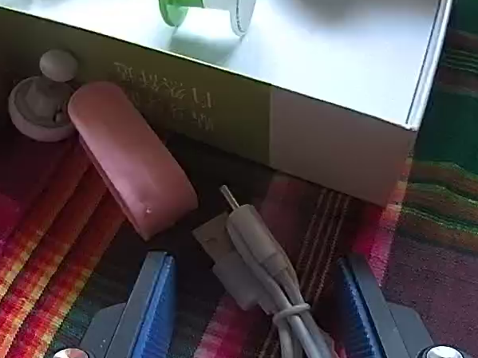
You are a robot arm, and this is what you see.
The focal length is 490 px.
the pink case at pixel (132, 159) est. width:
18 mm
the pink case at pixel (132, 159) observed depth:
127 mm
